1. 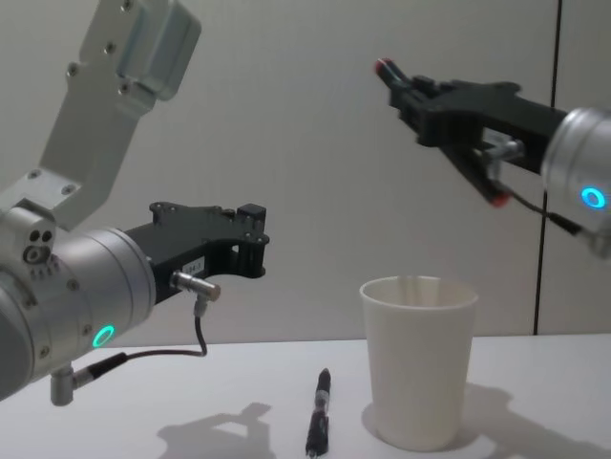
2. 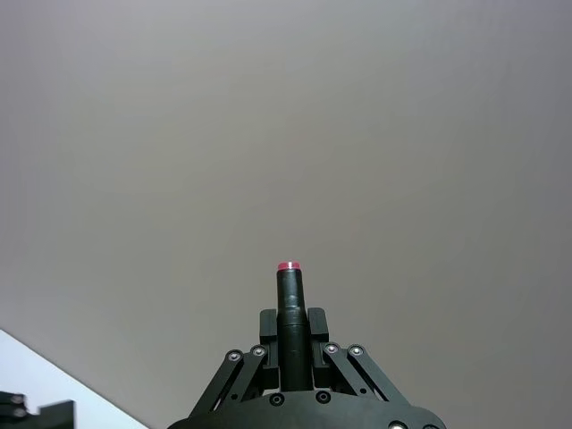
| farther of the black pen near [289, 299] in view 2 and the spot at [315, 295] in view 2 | The spot at [315, 295] in view 2 |
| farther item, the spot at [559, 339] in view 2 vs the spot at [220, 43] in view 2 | The spot at [220, 43] in view 2 |
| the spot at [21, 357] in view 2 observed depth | 20.4 in |
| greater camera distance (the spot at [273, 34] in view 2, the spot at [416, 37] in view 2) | The spot at [273, 34] in view 2 |
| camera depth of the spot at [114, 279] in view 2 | 18.0 in |
